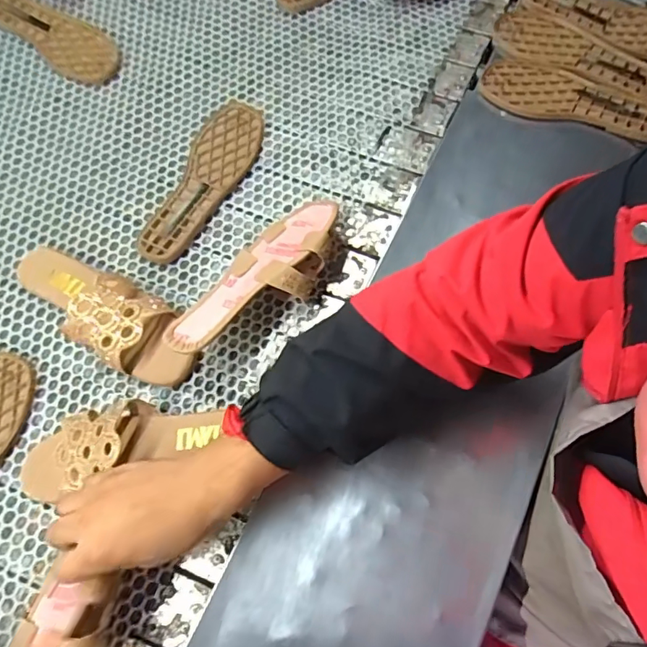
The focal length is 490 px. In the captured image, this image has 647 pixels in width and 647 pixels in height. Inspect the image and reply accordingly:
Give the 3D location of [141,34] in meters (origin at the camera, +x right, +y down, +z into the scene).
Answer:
(-0.248, -0.415, 0.813)

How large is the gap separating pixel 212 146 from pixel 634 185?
55.5 centimetres

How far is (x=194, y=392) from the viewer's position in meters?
0.573

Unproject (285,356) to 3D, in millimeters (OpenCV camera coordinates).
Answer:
(-27, 30, 440)

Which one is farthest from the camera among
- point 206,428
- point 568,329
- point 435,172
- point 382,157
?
point 382,157

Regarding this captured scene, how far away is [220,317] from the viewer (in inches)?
21.27

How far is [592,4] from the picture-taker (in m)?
0.630

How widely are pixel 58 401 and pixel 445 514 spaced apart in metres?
0.441

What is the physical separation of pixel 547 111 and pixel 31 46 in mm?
730

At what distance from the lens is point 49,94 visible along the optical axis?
79.6 cm

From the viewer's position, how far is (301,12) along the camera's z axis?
76.3 cm

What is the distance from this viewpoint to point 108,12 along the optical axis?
84.1cm

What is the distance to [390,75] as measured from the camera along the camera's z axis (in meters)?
0.686

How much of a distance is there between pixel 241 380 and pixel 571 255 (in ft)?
1.247

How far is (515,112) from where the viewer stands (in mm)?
607

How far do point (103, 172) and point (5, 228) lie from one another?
0.133 m

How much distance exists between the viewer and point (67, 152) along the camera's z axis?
0.744 metres

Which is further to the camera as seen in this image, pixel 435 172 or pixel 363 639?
pixel 435 172

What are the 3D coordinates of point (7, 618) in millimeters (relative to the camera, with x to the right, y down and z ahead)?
(-292, 286, 518)

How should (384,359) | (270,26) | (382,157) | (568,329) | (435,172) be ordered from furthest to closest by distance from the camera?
1. (270,26)
2. (382,157)
3. (435,172)
4. (384,359)
5. (568,329)

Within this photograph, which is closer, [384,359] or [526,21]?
[384,359]

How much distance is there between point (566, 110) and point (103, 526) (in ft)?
2.173
